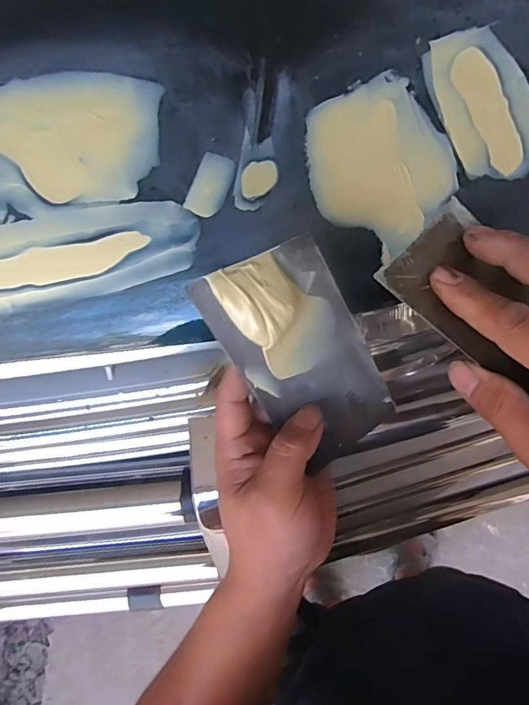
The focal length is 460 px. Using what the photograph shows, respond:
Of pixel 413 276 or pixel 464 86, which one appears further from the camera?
pixel 464 86

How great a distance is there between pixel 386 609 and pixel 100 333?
390mm

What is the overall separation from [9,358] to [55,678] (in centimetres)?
135.7

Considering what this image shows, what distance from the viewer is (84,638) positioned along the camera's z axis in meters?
1.257

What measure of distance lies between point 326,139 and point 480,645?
1.594 ft

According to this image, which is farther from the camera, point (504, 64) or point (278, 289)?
point (504, 64)

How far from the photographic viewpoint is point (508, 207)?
335 mm

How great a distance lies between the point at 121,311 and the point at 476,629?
45.6 cm

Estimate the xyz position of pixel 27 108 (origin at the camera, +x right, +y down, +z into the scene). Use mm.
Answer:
(-164, -169, 348)

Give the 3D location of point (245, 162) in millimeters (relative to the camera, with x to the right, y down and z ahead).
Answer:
(-12, -132, 336)

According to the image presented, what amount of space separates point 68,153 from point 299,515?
0.291m

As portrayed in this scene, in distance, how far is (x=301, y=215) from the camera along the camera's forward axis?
12.96 inches

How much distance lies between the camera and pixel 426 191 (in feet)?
1.093

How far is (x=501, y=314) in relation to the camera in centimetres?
20.3

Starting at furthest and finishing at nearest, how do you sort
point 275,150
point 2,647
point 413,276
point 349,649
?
point 2,647 → point 349,649 → point 275,150 → point 413,276

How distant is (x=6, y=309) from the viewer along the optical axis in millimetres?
341

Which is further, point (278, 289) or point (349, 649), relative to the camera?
point (349, 649)

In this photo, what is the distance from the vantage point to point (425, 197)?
33.3 centimetres

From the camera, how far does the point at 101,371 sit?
46.6 centimetres

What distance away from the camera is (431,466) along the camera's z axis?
1.791 ft

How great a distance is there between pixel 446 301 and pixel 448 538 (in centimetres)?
129.9

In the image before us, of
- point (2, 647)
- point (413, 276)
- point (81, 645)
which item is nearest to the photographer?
point (413, 276)

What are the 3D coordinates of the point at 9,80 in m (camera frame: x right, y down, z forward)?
(-0.178, -0.190, 0.354)
